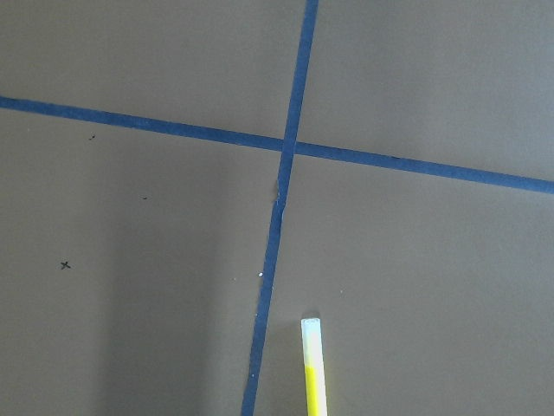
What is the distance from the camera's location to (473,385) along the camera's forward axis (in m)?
0.34

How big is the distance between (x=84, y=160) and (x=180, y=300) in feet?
0.46

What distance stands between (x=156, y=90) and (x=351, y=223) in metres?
0.20

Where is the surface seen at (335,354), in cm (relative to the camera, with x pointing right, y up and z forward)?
(4.8, -12.3, 33.5)

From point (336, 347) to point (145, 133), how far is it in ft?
0.78

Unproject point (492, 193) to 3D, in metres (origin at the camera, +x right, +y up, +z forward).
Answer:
(0.180, 0.011, 0.335)

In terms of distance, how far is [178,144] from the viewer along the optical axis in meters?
0.33

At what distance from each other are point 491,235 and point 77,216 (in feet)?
1.13

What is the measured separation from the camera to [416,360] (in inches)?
13.26

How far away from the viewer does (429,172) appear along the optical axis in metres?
0.33

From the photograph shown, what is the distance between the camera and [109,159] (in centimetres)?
32.9

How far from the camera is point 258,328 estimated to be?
33.4cm

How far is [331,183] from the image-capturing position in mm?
333

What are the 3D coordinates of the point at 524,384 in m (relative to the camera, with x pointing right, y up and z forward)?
(0.210, -0.151, 0.339)

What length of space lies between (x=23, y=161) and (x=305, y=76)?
0.24m

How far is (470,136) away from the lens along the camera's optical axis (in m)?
0.33

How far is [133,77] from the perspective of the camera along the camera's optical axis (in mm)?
328

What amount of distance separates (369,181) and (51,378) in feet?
1.02
